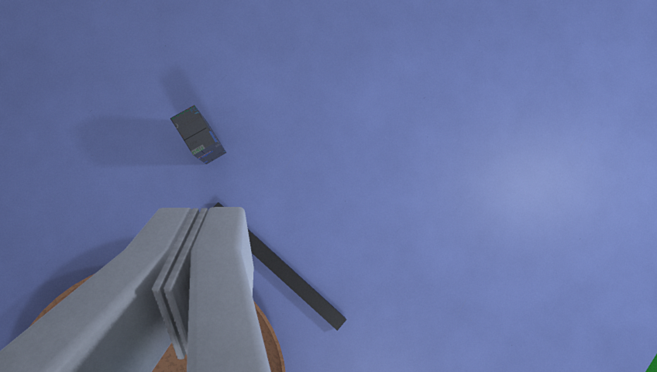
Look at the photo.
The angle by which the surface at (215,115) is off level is 0°.
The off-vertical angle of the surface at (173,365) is 90°.
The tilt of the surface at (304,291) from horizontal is 0°.
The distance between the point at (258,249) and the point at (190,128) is 4.9 inches.
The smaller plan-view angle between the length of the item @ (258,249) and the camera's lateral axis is 43°.
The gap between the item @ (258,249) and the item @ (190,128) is 1.5 inches.
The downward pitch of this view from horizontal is 81°.
